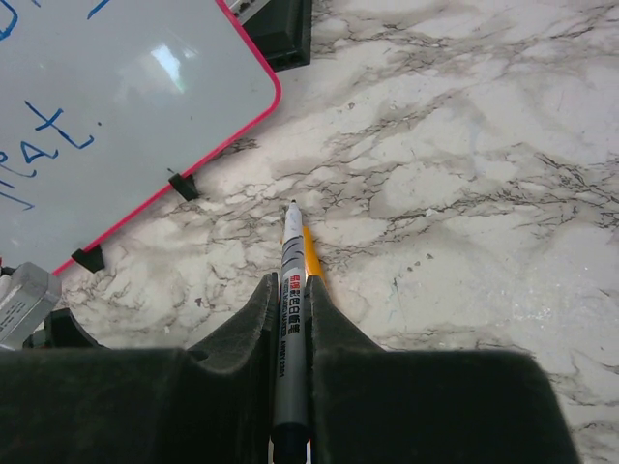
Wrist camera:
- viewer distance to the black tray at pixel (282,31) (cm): 36.1
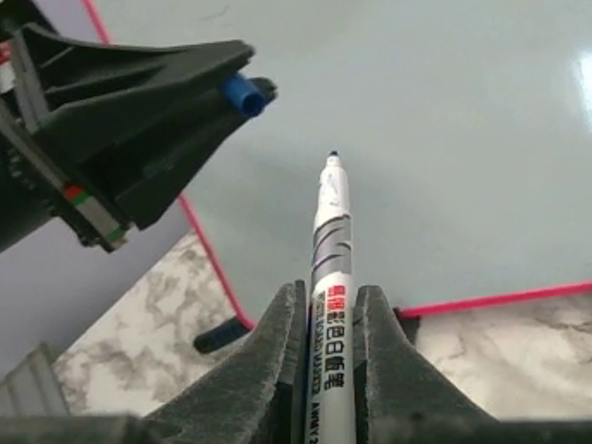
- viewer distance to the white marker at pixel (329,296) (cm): 14.1
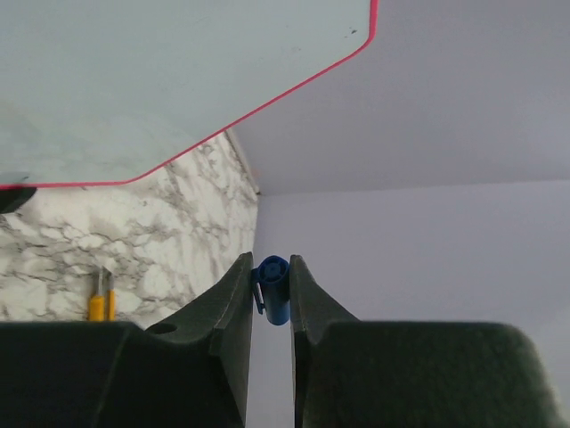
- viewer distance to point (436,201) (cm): 92.1
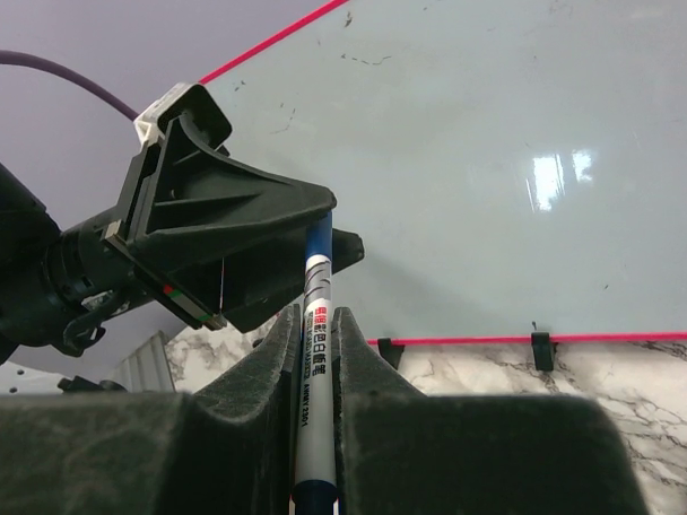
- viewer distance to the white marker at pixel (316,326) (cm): 13.3
